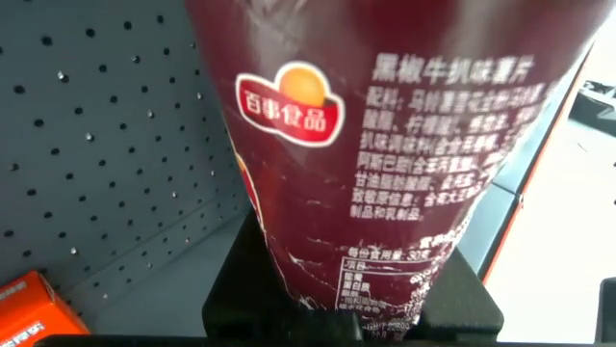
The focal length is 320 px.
pixel (x=145, y=329) distance from viewpoint (mm) = 294
